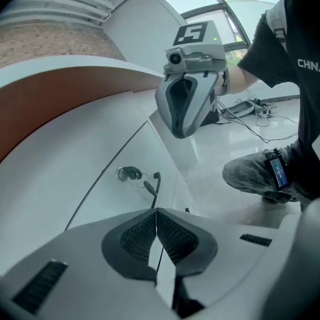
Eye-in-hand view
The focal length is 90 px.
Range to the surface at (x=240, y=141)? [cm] Close to 81.2 centimeters.
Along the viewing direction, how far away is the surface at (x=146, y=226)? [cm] 8.4 centimeters, roughly.
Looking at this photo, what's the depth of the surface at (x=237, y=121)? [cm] Roughly 104.0 centimeters.
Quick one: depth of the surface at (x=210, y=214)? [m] That's 0.533 meters.
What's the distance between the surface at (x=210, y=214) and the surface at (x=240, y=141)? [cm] They're about 79.9 centimeters apart.
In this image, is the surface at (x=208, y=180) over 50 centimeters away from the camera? yes
